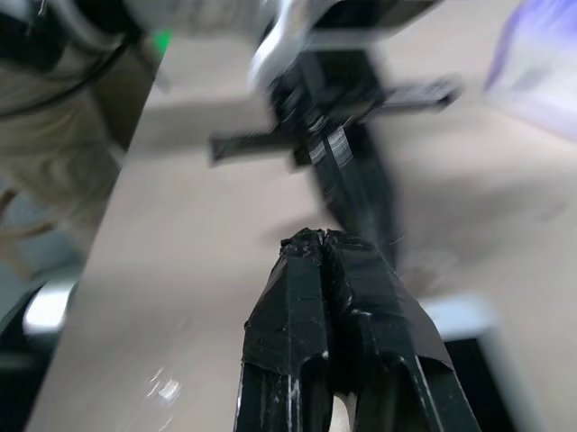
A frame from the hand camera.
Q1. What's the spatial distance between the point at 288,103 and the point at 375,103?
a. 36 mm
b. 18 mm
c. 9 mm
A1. a.

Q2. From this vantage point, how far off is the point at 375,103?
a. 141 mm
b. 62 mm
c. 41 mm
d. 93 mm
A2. a.

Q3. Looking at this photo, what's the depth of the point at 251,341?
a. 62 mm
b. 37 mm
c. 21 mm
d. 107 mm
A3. a.

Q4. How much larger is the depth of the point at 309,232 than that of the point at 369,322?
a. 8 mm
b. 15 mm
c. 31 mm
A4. c.

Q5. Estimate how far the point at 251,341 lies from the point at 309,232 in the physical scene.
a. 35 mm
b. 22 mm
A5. a.

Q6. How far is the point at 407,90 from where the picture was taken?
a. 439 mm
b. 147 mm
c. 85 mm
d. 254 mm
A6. b.

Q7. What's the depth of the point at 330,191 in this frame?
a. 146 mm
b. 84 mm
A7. a.

